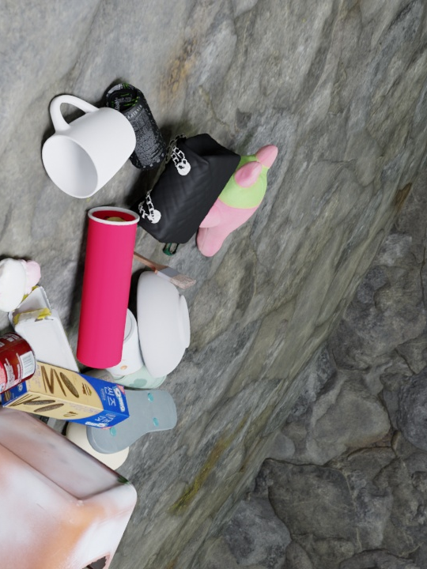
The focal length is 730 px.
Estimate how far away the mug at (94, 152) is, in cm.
84.6
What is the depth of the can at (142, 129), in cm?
93.2
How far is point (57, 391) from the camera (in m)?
1.019
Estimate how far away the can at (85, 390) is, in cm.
117.9
